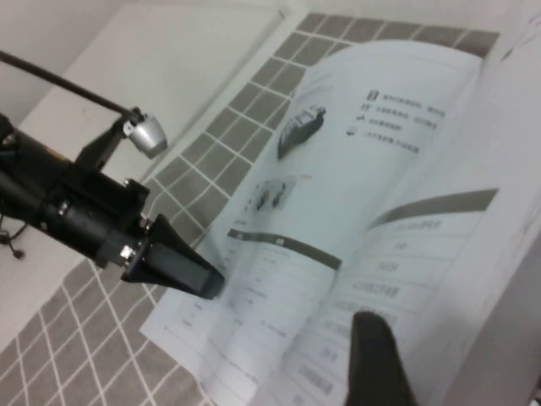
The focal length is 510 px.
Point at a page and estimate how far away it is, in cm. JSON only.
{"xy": [365, 116], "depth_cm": 39.4}
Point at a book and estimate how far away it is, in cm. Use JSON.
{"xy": [387, 202], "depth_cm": 33.3}
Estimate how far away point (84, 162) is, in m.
0.37
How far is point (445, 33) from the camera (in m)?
0.44
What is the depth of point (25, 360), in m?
0.54
